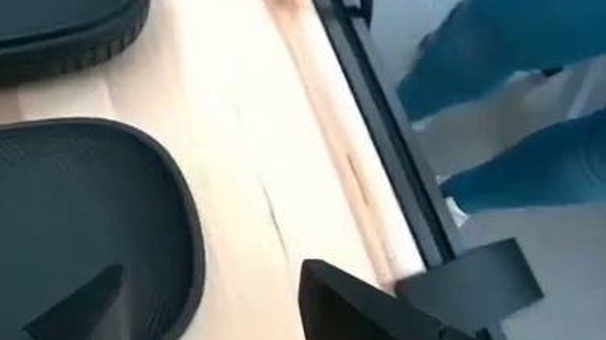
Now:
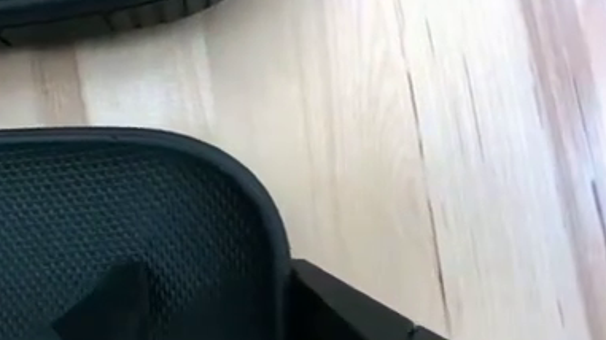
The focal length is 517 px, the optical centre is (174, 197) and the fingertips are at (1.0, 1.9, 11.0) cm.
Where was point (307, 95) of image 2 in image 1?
[174, 113]
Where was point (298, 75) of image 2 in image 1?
[168, 103]
